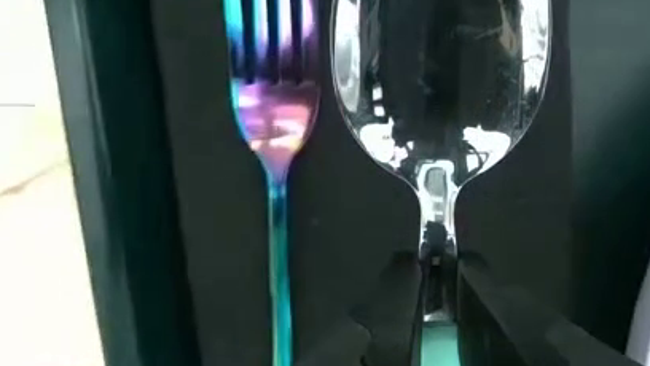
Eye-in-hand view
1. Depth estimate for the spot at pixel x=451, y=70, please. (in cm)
9.3 centimeters
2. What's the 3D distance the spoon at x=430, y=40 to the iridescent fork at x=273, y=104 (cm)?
7.1 centimeters
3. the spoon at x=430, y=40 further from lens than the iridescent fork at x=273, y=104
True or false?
False
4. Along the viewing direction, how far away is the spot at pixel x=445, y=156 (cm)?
9.9 centimeters
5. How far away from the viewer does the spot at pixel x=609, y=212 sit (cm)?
16.4 centimeters
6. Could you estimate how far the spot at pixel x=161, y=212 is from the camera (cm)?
16.0 centimeters
